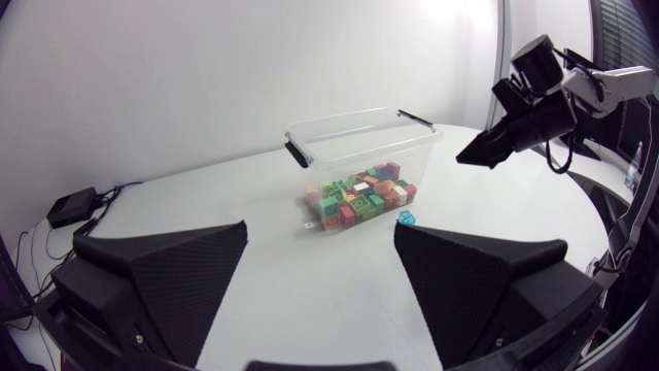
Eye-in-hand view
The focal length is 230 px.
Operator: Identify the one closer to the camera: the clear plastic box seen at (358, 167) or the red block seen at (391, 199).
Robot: the clear plastic box
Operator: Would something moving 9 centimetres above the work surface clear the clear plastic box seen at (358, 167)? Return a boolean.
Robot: false
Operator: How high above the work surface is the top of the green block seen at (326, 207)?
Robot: 8.9 centimetres
